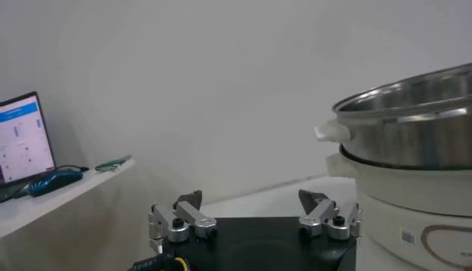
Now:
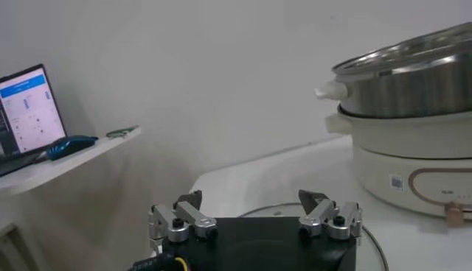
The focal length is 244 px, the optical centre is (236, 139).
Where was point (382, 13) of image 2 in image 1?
[379, 49]
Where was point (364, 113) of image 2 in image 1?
[369, 159]
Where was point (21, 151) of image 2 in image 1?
[6, 181]
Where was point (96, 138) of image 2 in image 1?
[87, 169]
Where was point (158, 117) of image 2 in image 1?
[153, 147]
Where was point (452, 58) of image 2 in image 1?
[463, 110]
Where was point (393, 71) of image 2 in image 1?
[398, 119]
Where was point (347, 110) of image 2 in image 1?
[350, 153]
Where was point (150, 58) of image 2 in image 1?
[146, 88]
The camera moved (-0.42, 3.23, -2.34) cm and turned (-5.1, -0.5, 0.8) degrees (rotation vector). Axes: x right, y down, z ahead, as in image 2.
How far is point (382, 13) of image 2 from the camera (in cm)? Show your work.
Same point in image 1: (379, 49)
Lens distortion: small
Without the rotation = (379, 49) rotated by (5.1, 0.5, -0.8) degrees = (386, 21)
Parallax in y = 21 - 13 = 8 px, too small to triangulate
Estimated depth ≈ 60.9 cm
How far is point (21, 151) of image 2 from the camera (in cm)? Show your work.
Same point in image 1: (6, 181)
Lens distortion: small
Without the rotation = (6, 181) rotated by (5.1, 0.5, -0.8) degrees = (13, 162)
Parallax in y = 162 - 151 = 11 px
Pixels from centre = 162 - 139 = 23 px
Depth = (focal length * move down - pixels from centre * move ahead) / parallax = (244 * 3.23 - 23 * (-2.34)) / 11 = (788.12 - (-53.82)) / 11 = 841.94 / 11 = 76.5 cm
